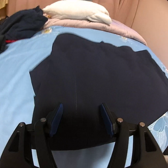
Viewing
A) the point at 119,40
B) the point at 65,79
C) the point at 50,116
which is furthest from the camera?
the point at 119,40

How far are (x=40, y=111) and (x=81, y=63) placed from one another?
0.427ft

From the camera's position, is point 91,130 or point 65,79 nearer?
point 91,130

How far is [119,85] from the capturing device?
15.3cm

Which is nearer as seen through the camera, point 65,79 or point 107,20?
point 65,79

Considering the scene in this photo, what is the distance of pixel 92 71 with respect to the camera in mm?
166

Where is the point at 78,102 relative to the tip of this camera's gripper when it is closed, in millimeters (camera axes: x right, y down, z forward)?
(-5, -7, -6)

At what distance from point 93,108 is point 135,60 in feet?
0.705

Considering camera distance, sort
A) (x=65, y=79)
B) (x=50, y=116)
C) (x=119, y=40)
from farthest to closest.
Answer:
(x=119, y=40) → (x=65, y=79) → (x=50, y=116)

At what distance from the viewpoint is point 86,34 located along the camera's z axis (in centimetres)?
36.4

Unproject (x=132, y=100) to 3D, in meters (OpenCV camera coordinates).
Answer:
(0.099, 0.033, 0.139)

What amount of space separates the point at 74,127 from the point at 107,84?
97 mm

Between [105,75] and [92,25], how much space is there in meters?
0.504

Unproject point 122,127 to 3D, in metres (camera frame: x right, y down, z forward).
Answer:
(0.038, 0.043, 0.062)

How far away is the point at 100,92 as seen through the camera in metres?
0.138

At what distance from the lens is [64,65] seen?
164 mm

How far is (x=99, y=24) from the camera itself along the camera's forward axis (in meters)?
0.460

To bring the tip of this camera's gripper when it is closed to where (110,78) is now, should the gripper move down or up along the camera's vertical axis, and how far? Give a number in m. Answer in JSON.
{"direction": "up", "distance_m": 0.047}

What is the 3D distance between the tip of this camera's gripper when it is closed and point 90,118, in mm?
28

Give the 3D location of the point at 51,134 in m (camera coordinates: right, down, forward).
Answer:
(-0.030, 0.047, 0.058)

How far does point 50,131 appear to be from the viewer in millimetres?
60

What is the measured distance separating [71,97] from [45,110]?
49 millimetres

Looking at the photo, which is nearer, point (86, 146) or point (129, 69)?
point (86, 146)

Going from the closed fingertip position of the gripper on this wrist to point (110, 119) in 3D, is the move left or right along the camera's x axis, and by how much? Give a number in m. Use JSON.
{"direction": "right", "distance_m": 0.032}

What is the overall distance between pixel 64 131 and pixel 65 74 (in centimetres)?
10.3

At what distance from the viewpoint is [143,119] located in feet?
0.380

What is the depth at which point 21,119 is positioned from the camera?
0.288 feet
